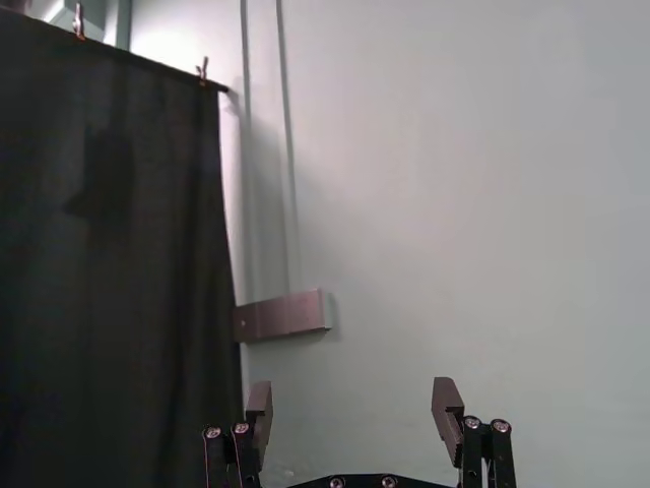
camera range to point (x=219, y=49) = 122.3 centimeters
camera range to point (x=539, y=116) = 69.6 centimeters
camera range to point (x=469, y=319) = 71.1 centimeters
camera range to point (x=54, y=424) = 73.2 centimeters
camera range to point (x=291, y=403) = 88.6 centimeters
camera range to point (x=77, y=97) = 89.8 centimeters
